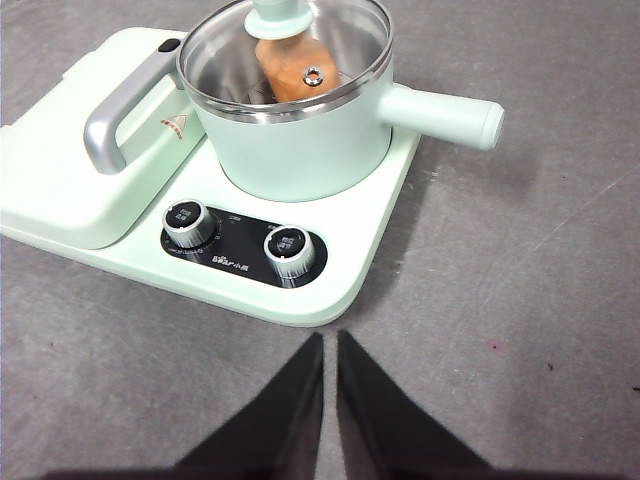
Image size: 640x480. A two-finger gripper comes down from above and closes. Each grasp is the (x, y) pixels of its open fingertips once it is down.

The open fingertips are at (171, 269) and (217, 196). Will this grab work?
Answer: No

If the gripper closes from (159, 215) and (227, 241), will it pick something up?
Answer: Yes

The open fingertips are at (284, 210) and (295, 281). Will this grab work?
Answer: No

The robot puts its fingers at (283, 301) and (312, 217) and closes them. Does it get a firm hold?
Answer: No

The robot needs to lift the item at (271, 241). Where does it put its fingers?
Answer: [[254, 266], [327, 243]]

